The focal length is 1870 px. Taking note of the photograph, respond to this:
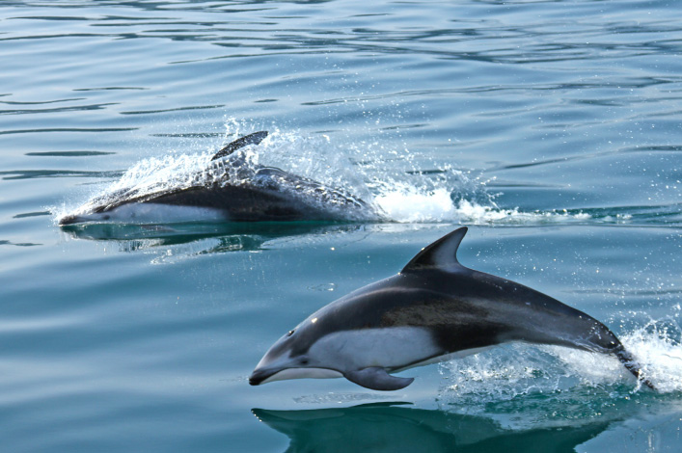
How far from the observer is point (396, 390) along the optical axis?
36.4 ft

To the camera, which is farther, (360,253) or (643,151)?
(643,151)

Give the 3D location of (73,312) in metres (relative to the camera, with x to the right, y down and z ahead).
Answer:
(-1.99, 0.64, 13.94)

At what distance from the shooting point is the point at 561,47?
114 feet

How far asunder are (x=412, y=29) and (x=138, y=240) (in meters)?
23.9

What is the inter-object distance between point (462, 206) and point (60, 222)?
13.0 ft

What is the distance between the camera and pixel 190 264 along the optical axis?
615 inches

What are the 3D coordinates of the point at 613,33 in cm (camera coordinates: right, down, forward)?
(531, -377, 3650)

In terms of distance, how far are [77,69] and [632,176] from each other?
19.0m

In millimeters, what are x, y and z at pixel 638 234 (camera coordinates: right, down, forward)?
(2496, 69, 15711)

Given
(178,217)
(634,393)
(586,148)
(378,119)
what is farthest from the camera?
(378,119)

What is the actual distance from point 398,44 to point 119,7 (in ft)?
54.4

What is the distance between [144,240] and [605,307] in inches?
232

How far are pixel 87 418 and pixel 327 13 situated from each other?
117ft

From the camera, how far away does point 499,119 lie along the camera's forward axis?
25344 millimetres

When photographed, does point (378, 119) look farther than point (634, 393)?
Yes

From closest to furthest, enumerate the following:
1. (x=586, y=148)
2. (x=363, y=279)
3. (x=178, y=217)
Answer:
1. (x=363, y=279)
2. (x=178, y=217)
3. (x=586, y=148)

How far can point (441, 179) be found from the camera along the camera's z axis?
1989cm

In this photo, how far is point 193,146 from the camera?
24.0m

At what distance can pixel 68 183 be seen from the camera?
70.6ft

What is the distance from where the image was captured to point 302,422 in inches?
408

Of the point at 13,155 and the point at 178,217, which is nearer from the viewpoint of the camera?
the point at 178,217

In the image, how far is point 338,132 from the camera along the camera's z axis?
2461cm
